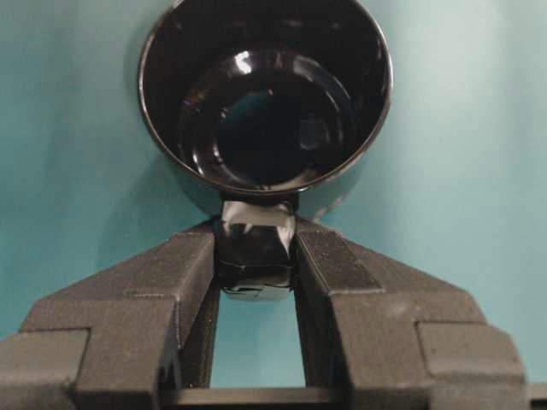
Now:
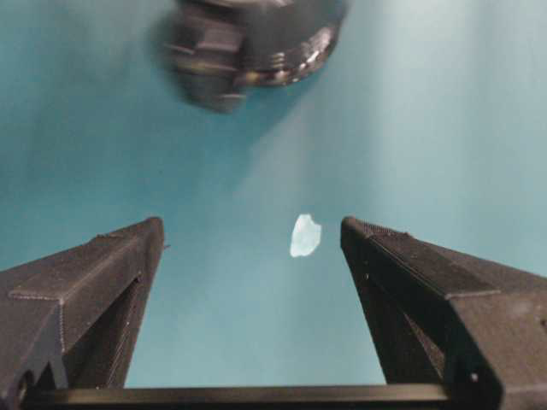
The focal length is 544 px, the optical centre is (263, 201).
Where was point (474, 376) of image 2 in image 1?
on the gripper
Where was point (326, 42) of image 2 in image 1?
moved
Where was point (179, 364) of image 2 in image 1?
out of view
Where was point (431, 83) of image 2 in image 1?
[464, 198]
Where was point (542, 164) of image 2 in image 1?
out of view
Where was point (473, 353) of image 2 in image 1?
on the gripper
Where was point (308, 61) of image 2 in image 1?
moved
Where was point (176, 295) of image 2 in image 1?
out of view
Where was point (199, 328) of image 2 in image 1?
out of view
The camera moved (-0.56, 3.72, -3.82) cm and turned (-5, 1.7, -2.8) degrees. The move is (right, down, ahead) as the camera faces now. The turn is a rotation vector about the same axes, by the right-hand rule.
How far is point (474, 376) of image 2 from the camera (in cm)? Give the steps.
In image 1: it moves with the camera, so can't triangulate
Estimated depth ~ 9.0 cm
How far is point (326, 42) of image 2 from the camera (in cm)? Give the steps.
In image 1: it moved, so can't triangulate
Estimated depth ~ 23.2 cm
